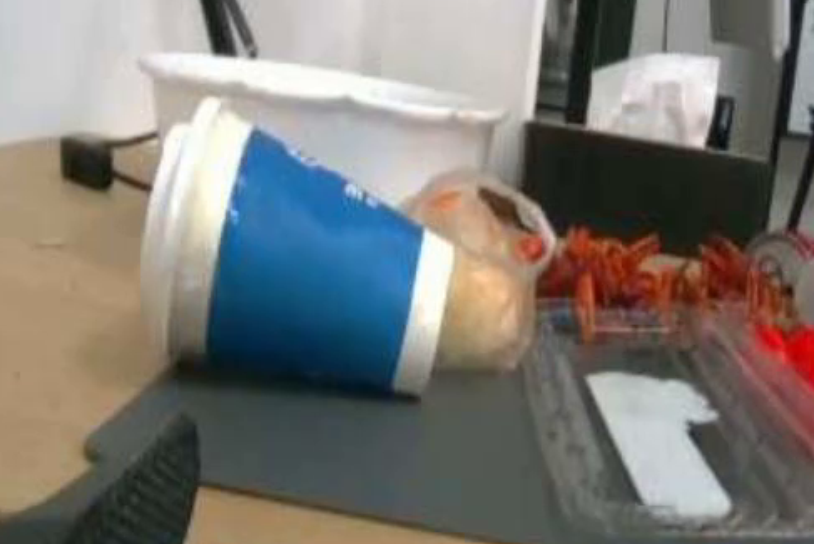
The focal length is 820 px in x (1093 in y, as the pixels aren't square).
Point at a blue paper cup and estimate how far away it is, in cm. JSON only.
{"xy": [279, 270], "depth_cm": 32.6}
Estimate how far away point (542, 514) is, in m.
0.287
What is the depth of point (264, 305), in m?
0.328
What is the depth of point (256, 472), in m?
0.283
